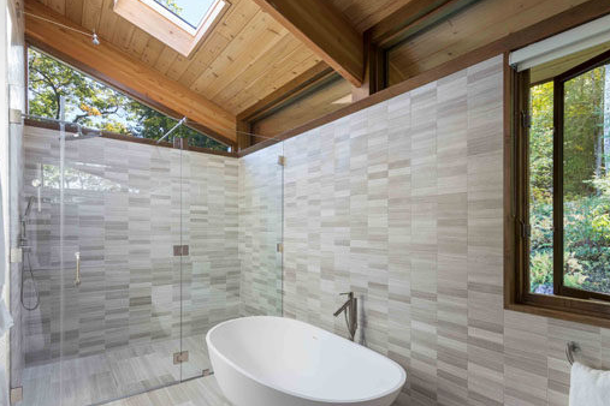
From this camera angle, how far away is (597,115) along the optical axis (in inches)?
56.4

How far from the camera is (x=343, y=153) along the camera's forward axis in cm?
265

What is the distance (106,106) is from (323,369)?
138 inches

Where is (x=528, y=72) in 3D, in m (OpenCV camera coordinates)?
(1.21, -0.69, 1.61)

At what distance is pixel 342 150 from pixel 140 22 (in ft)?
7.85

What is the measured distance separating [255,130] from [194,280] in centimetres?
196

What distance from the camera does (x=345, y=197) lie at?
8.55 feet

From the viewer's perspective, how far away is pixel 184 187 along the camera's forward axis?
3.57 metres

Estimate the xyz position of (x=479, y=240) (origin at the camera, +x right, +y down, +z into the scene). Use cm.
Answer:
(98, 21, 167)

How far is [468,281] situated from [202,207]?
2767mm

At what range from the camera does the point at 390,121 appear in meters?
2.26

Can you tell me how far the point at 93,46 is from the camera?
3836mm

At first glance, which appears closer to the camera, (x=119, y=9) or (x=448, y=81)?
(x=448, y=81)

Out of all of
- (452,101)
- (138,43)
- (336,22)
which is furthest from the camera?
(138,43)

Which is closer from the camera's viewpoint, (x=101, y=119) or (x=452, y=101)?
(x=452, y=101)

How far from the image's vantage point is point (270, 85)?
11.8 feet

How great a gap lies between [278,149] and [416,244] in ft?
6.39

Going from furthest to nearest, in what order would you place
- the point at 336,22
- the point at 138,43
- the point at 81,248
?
the point at 138,43 > the point at 81,248 > the point at 336,22

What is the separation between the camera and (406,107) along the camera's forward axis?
215cm

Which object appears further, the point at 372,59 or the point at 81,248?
the point at 81,248

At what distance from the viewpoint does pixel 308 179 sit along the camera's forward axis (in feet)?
10.0

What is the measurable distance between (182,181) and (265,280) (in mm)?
1325

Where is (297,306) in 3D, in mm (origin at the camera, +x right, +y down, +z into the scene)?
(-29, 1011, 3131)
